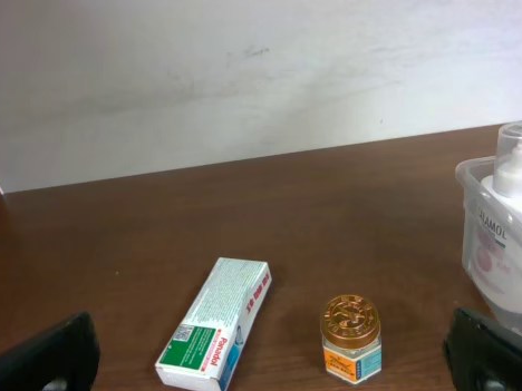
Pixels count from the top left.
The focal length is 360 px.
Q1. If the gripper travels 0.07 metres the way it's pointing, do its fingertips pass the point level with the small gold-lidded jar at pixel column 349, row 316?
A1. no

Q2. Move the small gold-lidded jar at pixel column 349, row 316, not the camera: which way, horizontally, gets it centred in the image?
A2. left

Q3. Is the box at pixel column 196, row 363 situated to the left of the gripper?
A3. yes

